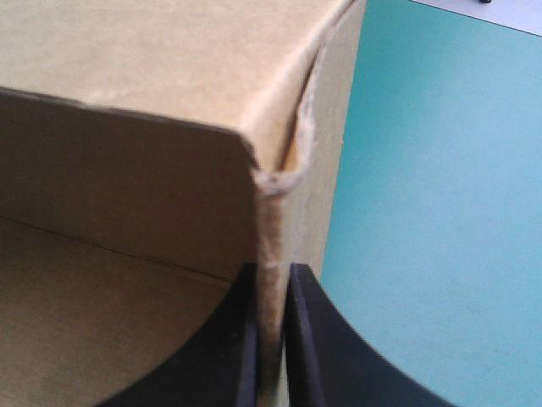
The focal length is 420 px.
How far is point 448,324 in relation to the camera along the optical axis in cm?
24.4

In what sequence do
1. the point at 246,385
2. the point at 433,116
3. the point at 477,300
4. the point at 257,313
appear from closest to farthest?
1. the point at 246,385
2. the point at 257,313
3. the point at 477,300
4. the point at 433,116

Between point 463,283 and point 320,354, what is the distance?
215 millimetres

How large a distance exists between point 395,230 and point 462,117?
122 millimetres

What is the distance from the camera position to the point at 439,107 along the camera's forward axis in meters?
0.347

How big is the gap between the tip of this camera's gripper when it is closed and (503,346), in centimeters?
18.0

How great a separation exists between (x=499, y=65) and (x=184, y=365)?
394mm

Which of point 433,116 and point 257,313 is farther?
point 433,116

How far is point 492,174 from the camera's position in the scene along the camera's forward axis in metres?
0.303

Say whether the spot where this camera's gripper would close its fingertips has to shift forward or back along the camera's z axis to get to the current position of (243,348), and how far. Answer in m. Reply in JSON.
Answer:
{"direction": "back", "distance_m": 0.046}

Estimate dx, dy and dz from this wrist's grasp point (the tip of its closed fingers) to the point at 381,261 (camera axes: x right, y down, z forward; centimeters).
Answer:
(7.1, 1.8, 14.9)

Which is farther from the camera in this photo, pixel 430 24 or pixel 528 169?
pixel 430 24

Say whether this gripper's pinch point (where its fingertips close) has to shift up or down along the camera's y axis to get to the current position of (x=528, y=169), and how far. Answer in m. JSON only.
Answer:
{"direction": "up", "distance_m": 0.043}

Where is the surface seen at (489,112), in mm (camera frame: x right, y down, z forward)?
(175, -57, 338)

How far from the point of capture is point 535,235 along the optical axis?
0.273m

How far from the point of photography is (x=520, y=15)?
422 millimetres

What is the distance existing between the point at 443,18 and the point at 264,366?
0.421m

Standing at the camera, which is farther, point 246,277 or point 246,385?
point 246,277

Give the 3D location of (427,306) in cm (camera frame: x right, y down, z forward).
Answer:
(9.4, 7.3, 25.2)

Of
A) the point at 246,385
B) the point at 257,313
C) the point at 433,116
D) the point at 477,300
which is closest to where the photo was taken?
the point at 246,385

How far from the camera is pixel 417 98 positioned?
355mm

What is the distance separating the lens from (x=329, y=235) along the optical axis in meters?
0.282

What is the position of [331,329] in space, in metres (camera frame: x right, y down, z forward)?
(0.012, 0.029, 0.084)

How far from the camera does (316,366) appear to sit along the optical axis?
71mm

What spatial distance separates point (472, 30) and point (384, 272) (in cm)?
27.5

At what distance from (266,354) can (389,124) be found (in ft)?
0.905

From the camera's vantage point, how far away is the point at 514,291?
253 mm
